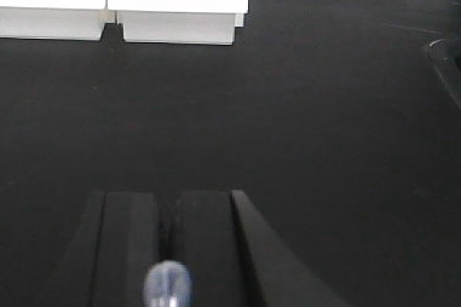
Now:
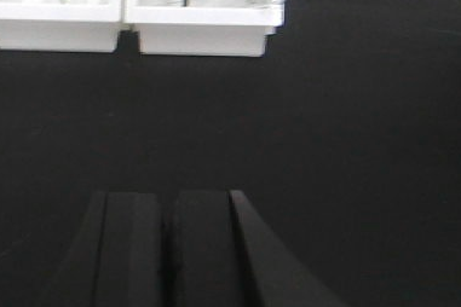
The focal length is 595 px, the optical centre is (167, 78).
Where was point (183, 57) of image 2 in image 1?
[161, 44]
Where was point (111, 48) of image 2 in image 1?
[97, 37]
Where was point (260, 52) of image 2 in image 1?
[230, 40]
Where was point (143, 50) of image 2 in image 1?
[125, 38]
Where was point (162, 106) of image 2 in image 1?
[140, 82]
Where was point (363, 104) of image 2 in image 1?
[319, 82]
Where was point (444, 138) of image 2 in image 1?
[387, 107]
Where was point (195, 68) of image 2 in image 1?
[171, 53]
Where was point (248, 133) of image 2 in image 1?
[215, 103]
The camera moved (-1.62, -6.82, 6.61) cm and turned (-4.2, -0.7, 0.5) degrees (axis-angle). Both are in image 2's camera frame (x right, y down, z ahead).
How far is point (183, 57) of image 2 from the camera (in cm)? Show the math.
Same point in image 1: (161, 44)
Lens distortion: small
Without the rotation = (161, 44) rotated by (4.2, 0.7, -0.5) degrees = (168, 0)
Shift in y = 0 - 57 = -57 px
Pixels from centre = 0 - 78 = -78 px
Depth = (focal length * move down - pixels from centre * move ahead) / shift = (595 * (-6.82) - (-78) * 6.61) / (-57) = (-4057.9 - (-515.58)) / (-57) = -3542.32 / (-57) = 62.1 cm
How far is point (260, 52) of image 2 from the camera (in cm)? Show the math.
Same point in image 1: (230, 40)
Lens distortion: small
Without the rotation = (230, 40) rotated by (4.2, 0.7, -0.5) degrees = (237, -5)
Shift in y = -5 - 52 = -57 px
Pixels from centre = -5 - 78 = -83 px
Depth = (focal length * move down - pixels from centre * move ahead) / shift = (595 * (-6.82) - (-83) * 6.61) / (-57) = (-4057.9 - (-548.63)) / (-57) = -3509.27 / (-57) = 61.6 cm
